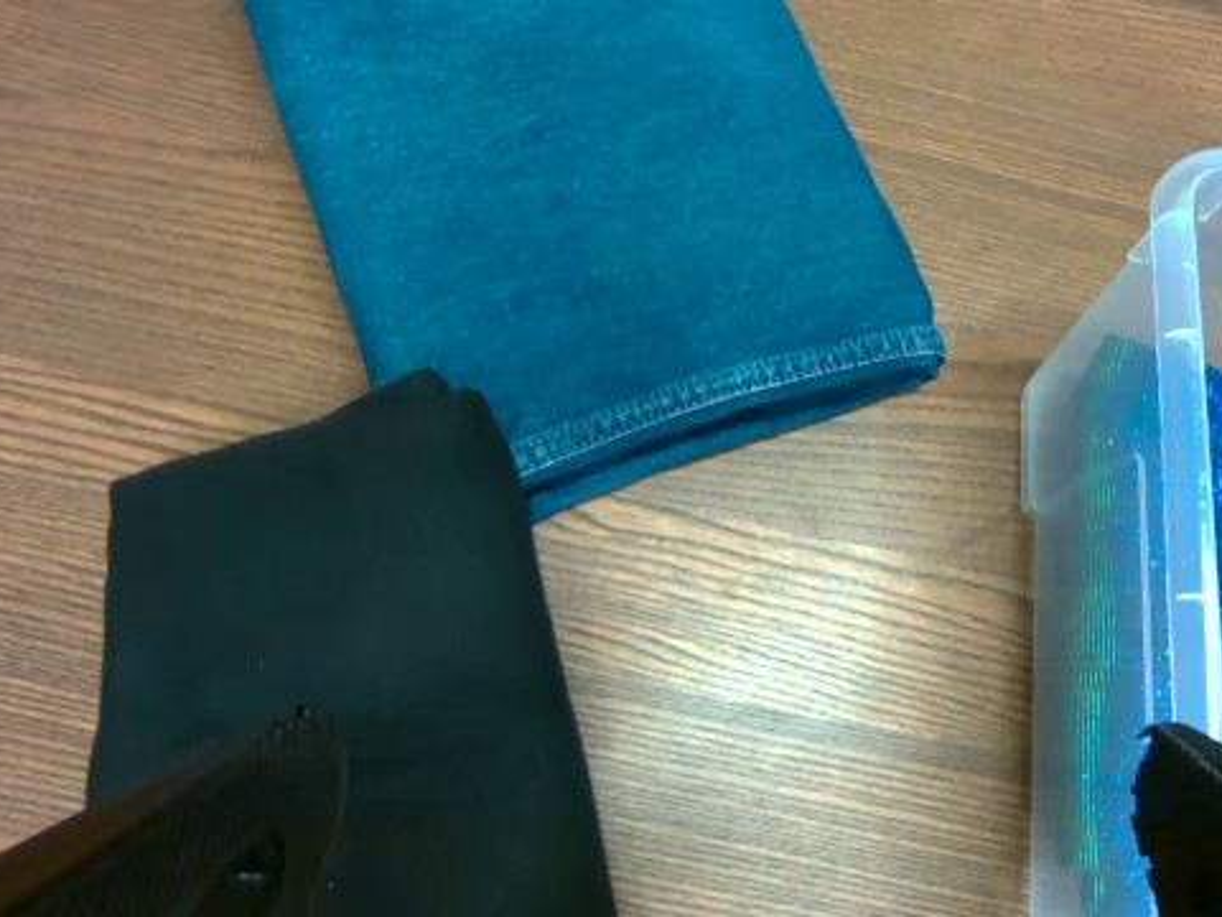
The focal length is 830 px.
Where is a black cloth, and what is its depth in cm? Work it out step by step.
Location: (322, 584)
Endpoints: (96, 736), (554, 634)
Size in the image = √((554 − 96)² + (736 − 634)²) = 469 px
Actual size ≈ 14.3 cm
Depth = focal length × actual size / size in the image = 830 × 14.3 / 469 = 25.3 cm
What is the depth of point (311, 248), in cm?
35.9
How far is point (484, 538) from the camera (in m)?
0.269
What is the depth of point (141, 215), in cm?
35.3
